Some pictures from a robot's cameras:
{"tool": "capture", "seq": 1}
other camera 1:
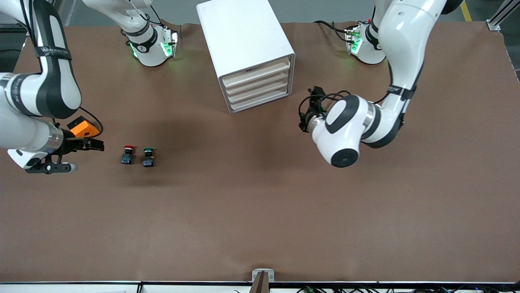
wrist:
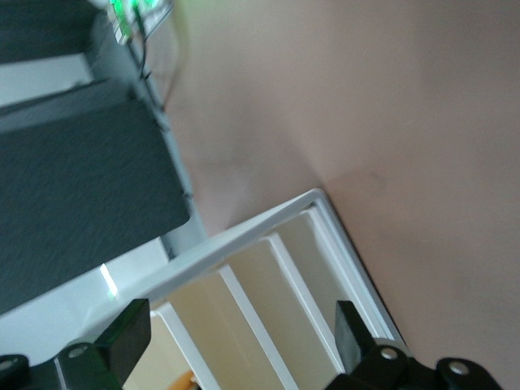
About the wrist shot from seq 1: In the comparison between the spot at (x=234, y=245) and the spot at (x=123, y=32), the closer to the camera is the spot at (x=234, y=245).
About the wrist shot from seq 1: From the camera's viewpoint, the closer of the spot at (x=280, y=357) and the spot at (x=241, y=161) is the spot at (x=280, y=357).
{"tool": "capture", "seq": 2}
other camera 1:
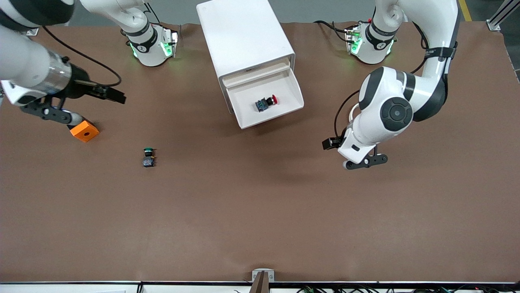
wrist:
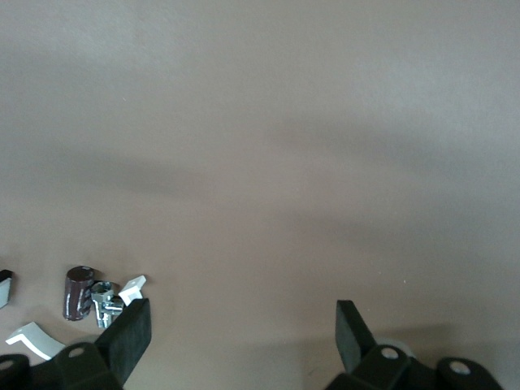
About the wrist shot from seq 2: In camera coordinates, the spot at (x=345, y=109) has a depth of 12.8 inches.
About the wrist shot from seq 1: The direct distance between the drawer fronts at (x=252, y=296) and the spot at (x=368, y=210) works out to 6.2 inches.
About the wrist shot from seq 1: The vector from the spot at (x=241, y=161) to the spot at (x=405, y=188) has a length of 10.9 inches.
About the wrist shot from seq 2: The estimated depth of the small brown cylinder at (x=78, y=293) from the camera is 14.5 inches.
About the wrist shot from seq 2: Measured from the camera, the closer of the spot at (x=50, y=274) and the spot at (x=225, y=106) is the spot at (x=225, y=106).
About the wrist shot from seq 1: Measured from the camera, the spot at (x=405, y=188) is 11.8 inches away.
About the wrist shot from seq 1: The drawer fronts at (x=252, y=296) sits 12.8 inches from the camera.
